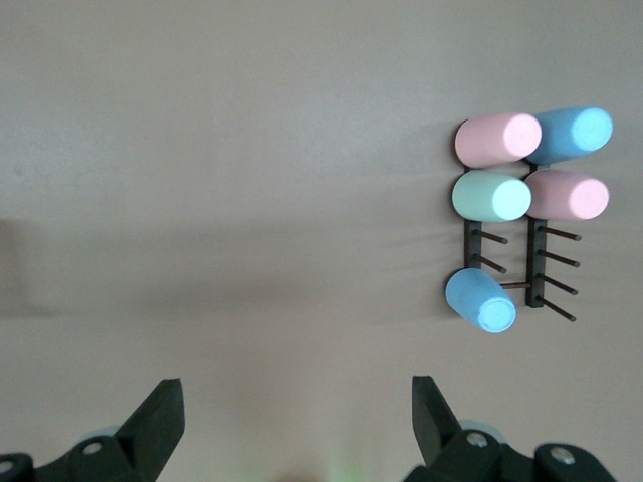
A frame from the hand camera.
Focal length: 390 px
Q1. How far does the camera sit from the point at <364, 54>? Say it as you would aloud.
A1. Fifty-eight centimetres.

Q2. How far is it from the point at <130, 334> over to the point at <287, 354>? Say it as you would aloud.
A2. Twenty-six centimetres.

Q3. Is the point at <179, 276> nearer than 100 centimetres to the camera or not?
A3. Yes.

